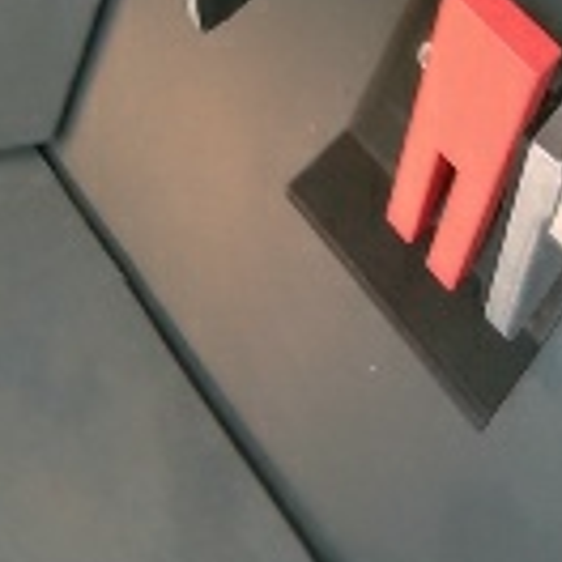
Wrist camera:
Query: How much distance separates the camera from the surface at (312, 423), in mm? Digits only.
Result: 360
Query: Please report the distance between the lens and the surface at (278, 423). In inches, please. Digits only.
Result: 14.7
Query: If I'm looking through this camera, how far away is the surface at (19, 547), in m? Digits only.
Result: 0.369
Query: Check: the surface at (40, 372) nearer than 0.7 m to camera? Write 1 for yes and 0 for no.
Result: 1
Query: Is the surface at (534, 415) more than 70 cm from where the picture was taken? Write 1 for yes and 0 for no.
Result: 0
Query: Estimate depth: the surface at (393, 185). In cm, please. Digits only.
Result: 31.0
